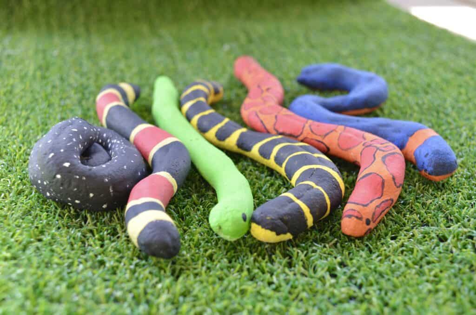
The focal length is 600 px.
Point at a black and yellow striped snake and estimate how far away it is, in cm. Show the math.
Position in the image: (274, 156)
Opposite edges: (186, 88), (324, 216)
Apparent span = √((324 − 186)² + (216 − 88)²) = 188 px
Real span ≈ 10.0 cm
Depth = focal length × real span ÷ apparent span = 600 × 10.0 ÷ 188 = 31.9 cm
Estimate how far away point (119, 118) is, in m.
0.348
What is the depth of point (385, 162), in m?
0.311
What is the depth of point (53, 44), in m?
0.469
